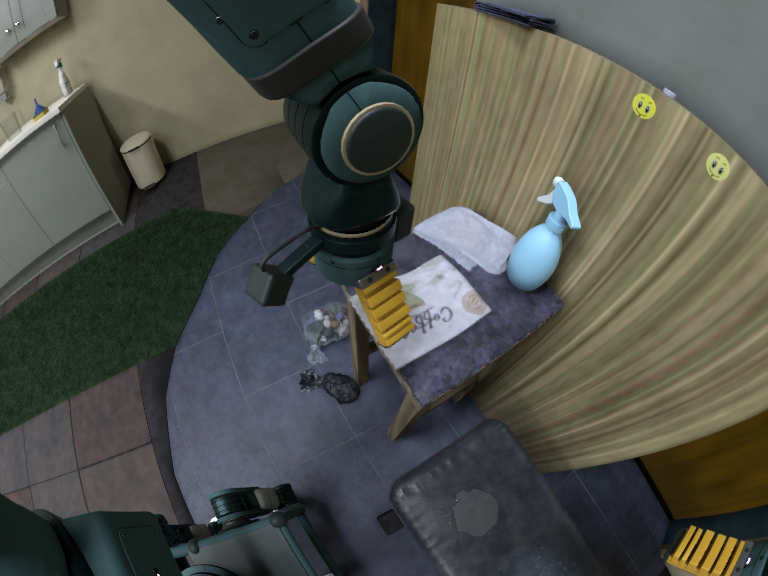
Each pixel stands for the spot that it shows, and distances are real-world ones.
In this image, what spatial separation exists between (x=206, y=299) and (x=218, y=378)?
383 mm

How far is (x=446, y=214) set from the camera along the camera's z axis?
603mm

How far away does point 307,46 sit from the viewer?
0.097 m

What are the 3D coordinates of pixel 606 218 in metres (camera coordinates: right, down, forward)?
(0.338, -0.106, 0.371)

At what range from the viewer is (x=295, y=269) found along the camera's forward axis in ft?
0.686

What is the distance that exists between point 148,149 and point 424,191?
75.85 inches

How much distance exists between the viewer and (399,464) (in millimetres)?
890

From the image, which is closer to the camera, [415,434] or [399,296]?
[399,296]

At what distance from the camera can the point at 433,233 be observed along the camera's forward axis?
567 millimetres

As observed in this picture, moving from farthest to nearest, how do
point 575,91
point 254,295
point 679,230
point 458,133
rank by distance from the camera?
1. point 458,133
2. point 575,91
3. point 679,230
4. point 254,295

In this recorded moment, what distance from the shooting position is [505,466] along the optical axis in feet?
1.697

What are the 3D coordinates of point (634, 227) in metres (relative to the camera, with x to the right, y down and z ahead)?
(0.361, -0.087, 0.331)

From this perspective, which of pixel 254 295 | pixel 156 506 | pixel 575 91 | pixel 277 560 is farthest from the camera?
pixel 156 506

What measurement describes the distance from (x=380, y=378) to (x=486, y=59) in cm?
99.4

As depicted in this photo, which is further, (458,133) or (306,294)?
(306,294)

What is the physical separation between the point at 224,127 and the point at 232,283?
4.871 ft

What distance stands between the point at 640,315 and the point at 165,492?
1.424 m

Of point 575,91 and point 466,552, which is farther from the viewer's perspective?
point 466,552

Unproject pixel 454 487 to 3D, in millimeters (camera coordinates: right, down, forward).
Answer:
(137, 386, 495)

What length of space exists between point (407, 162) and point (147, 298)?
154.4 centimetres

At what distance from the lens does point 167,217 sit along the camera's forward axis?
58.02 inches

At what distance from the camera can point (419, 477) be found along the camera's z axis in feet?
1.666

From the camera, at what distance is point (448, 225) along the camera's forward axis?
583mm
